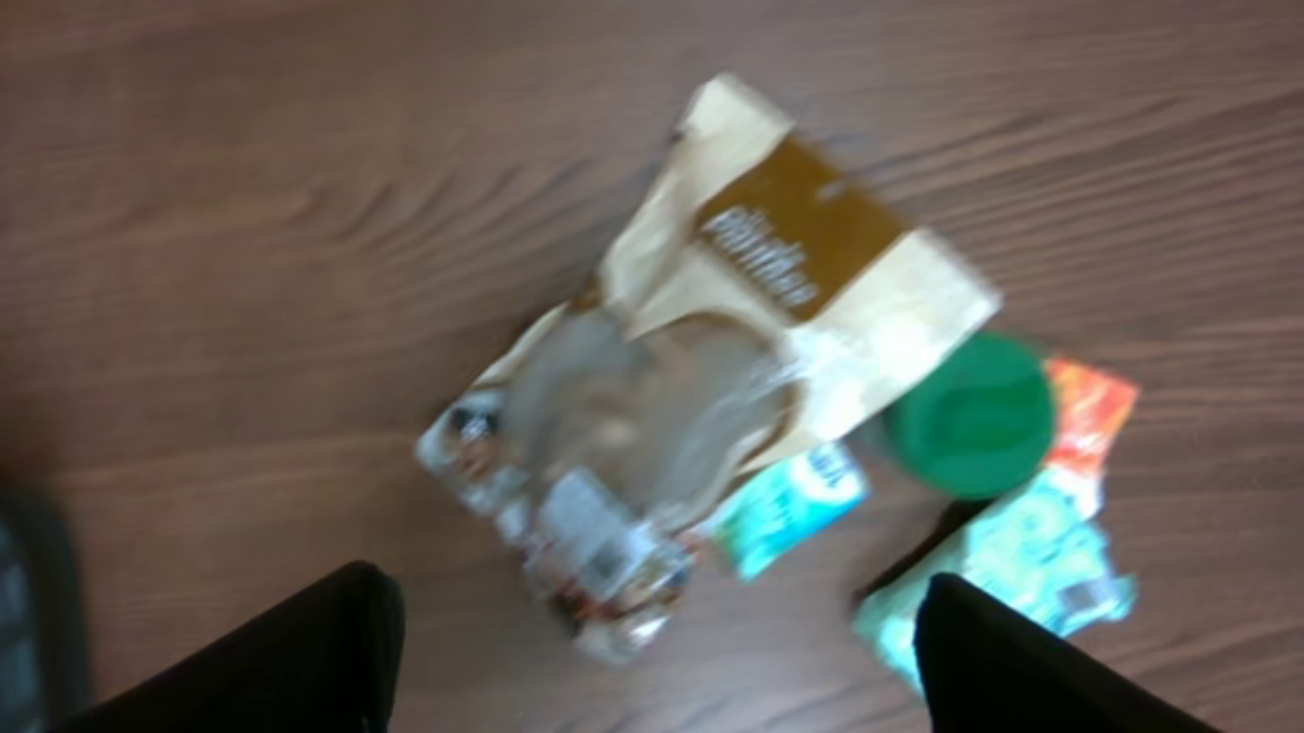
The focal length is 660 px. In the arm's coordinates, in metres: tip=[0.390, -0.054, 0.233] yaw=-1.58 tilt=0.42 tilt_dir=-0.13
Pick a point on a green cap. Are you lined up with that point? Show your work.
Green cap: pixel (970, 424)
Spot straight below the gripper: (629, 432)
Error right in the picture ≈ 0.132 m
Error up in the picture ≈ 0.007 m
Picture right, in the arm's axes = (cos(yaw), sin(yaw)) = (cos(-1.58), sin(-1.58)) = (-0.009, -1.000)
Picture up, in the arm's axes = (-sin(yaw), cos(yaw)) = (1.000, -0.009)
Move = error right * picture right + error up * picture up = 0.132 * (-0.009, -1.000) + 0.007 * (1.000, -0.009) = (0.006, -0.132) m
Target = tip + move = (0.390, -0.054) + (0.006, -0.132) = (0.396, -0.186) m
Length of the move = sqrt(0.006^2 + (-0.132)^2) = 0.132 m
Lined up (within 0.02 m)? 0.132 >= 0.02, so no
